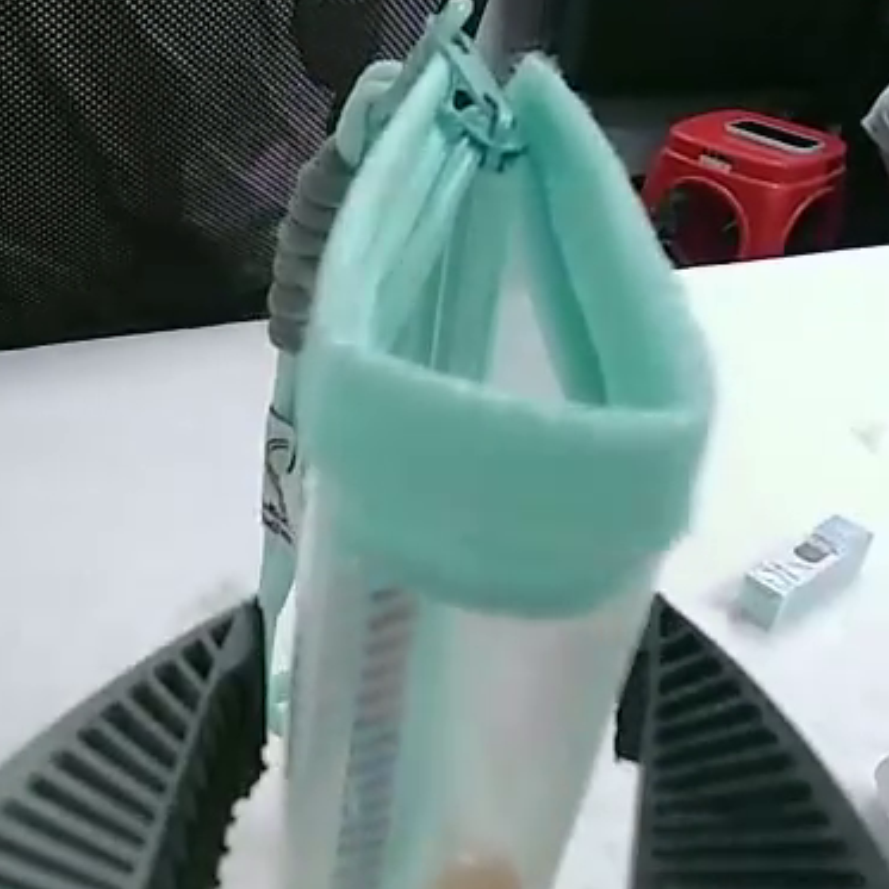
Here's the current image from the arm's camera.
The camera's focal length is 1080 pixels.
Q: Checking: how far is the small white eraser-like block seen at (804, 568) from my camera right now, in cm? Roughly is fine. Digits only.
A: 31
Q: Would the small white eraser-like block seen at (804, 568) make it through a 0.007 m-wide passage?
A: No
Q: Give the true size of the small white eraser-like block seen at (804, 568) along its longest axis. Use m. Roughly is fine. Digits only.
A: 0.04
